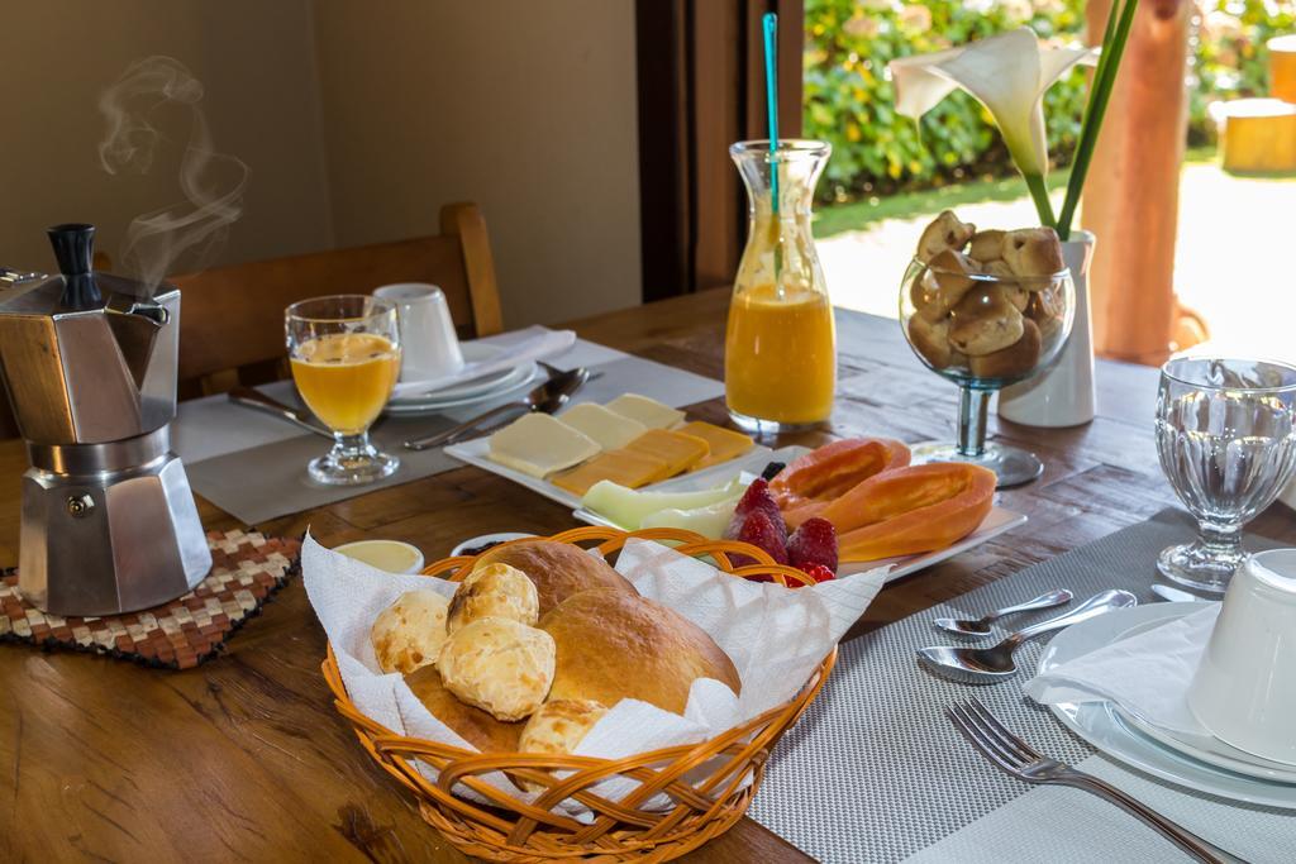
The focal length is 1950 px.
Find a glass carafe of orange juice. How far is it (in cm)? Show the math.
Location: (778, 299)
Endpoints: (778, 430), (785, 141)
Size in the image = √((785 - 778)² + (430 - 141)²) = 289 px
Actual size ≈ 22.3 cm
Depth = focal length × actual size / size in the image = 1950 × 22.3 / 289 = 150.5 cm
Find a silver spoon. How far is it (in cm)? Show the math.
Location: (1004, 650)
Endpoints: (933, 671), (1133, 596)
Size in the image = √((1133 - 933)² + (671 - 596)²) = 214 px
Actual size ≈ 12.1 cm
Depth = focal length × actual size / size in the image = 1950 × 12.1 / 214 = 110.3 cm
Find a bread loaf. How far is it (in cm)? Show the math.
Location: (630, 650)
Endpoints: (539, 625), (737, 673)
Size in the image = √((737 - 539)² + (673 - 625)²) = 204 px
Actual size ≈ 9.9 cm
Depth = focal length × actual size / size in the image = 1950 × 9.9 / 204 = 94.6 cm
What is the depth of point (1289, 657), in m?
0.969
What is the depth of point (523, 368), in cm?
163.2
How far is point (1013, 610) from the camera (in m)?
1.154
